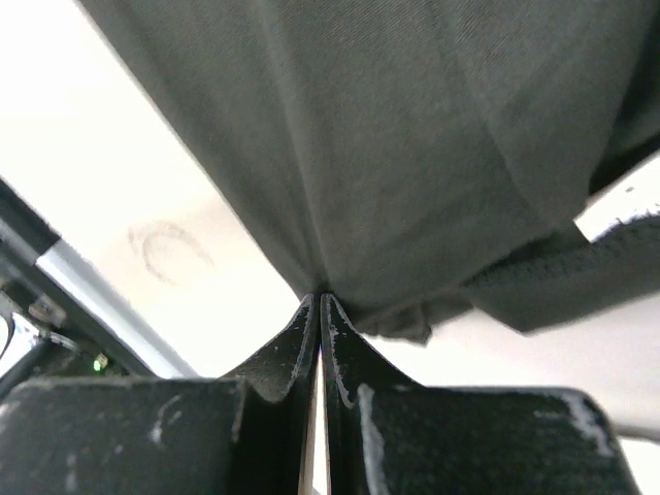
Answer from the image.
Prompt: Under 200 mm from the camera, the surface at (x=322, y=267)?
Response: yes

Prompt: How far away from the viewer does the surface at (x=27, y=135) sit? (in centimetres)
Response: roughly 16.7 cm

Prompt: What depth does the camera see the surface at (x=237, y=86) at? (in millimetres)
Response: roughly 112 mm

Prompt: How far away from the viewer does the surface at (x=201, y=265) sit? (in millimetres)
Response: roughly 180 mm

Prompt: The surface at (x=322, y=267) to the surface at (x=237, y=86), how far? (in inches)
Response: roughly 2.5 in

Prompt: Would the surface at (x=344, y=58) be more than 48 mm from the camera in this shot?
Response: yes

